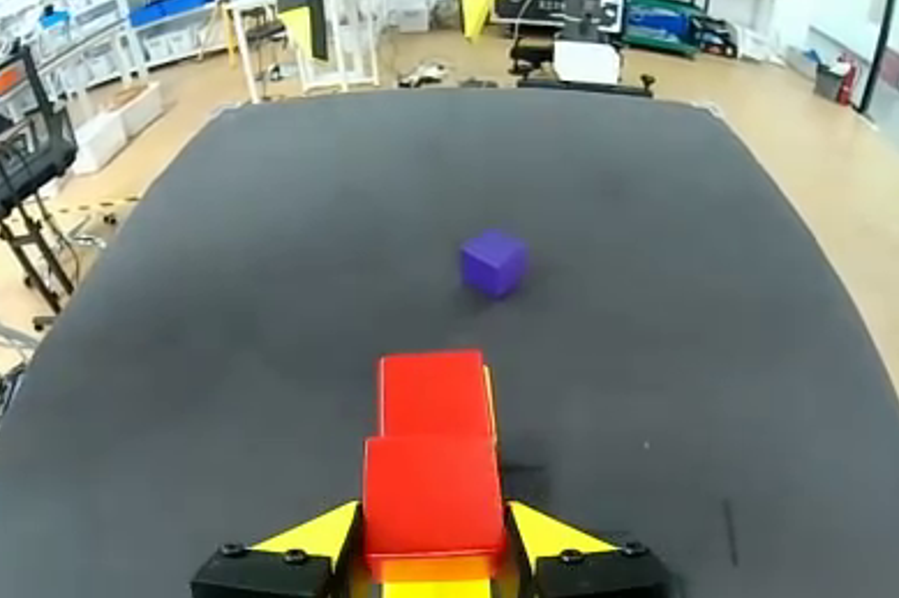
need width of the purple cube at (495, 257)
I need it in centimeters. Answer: ~4.2 centimeters
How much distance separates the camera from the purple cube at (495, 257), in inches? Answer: ~11.9 inches
